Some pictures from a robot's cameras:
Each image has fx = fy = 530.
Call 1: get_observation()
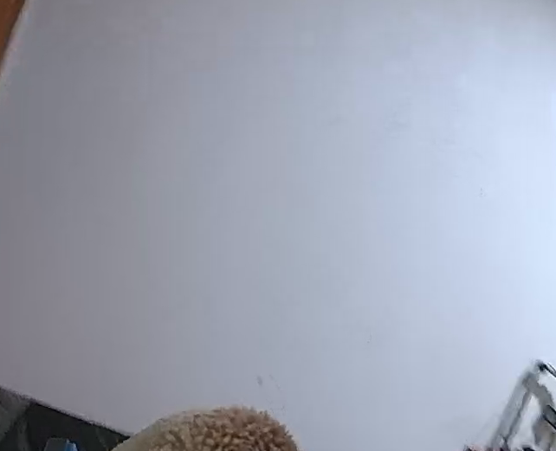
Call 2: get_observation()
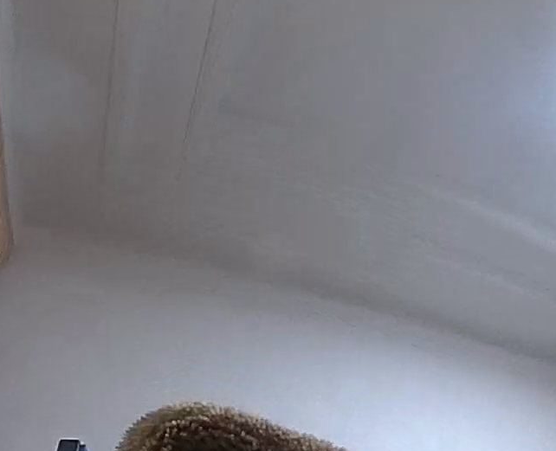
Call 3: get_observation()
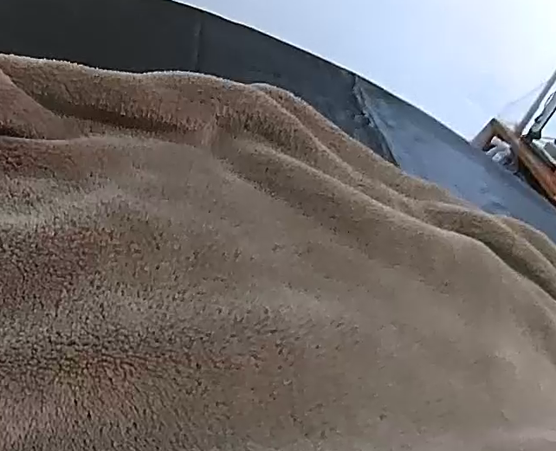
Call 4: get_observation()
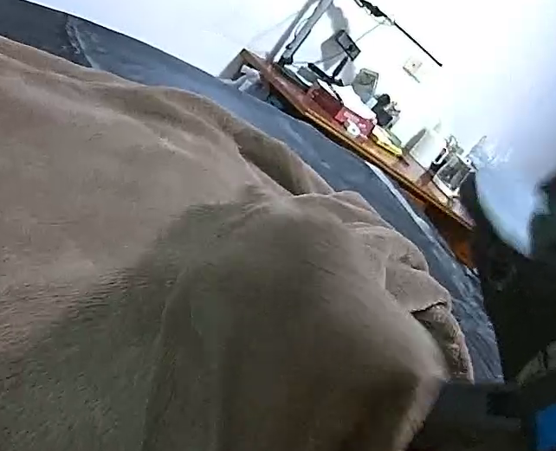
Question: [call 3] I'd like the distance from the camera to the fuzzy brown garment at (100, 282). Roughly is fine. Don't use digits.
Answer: Fifteen centimetres

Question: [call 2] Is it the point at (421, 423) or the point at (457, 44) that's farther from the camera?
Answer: The point at (421, 423)

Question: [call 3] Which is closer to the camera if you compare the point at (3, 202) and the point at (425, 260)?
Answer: The point at (3, 202)

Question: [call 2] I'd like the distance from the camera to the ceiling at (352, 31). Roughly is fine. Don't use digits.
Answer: Two hundred two centimetres

